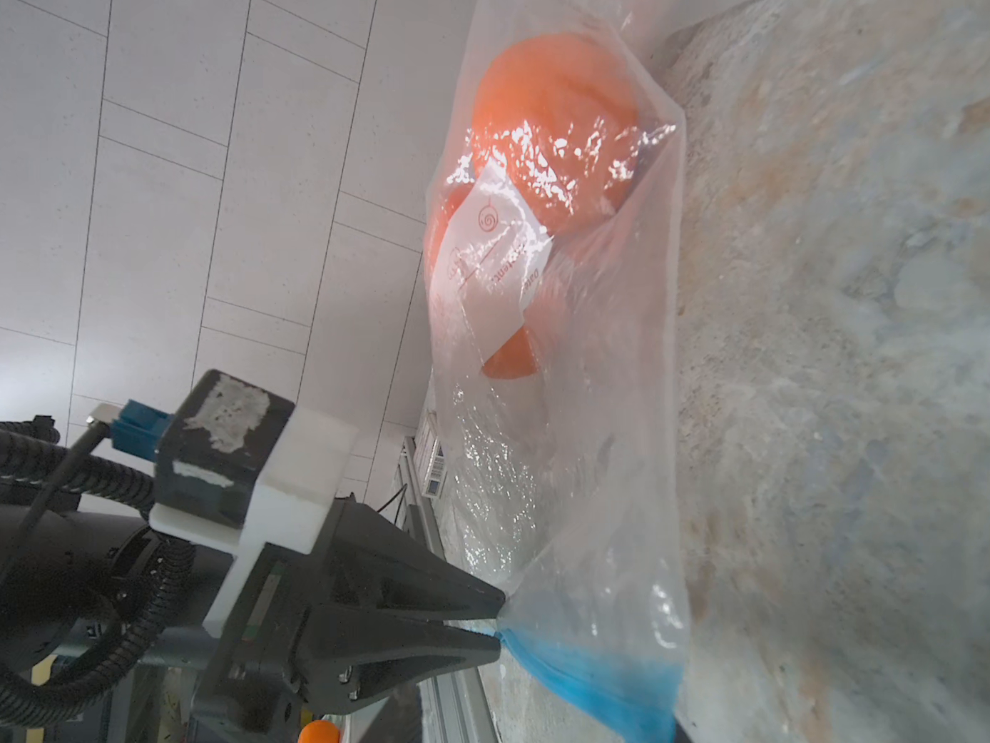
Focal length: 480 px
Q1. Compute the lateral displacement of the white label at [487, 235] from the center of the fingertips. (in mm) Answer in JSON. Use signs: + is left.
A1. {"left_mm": 23}

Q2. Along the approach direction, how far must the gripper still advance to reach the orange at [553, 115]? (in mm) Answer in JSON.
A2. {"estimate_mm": 189}

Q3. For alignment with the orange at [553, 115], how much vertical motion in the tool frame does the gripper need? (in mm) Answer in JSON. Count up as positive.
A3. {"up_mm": 106}

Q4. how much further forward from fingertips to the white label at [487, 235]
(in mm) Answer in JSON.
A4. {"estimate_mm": 198}

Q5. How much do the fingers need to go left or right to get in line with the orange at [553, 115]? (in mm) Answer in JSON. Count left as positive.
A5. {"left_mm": -10}

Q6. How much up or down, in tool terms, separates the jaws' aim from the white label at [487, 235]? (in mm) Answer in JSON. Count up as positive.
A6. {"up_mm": 57}

